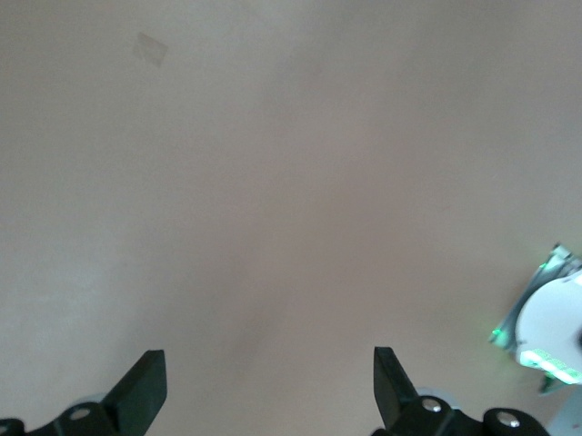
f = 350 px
### The surface at <535, 80> is further than the surface at <215, 84> by how much, in inches?
3.9 inches

### Tell me the distance from the camera to the surface at <273, 14>. [inches]
14.8 inches

### depth from camera for the surface at <466, 54>
[inches]
17.4 inches

### From the camera, how far is the surface at <231, 62>, in inches?
14.8 inches

### Looking at this photo, what's the depth of the surface at <190, 369>, in inches?
17.7 inches

### At what distance from the camera does the surface at <565, 173> appear, in inches?
20.9 inches

### Measure the straight-line distance from the surface at <565, 173> to the surface at <273, 14>. [inches]
19.1 inches

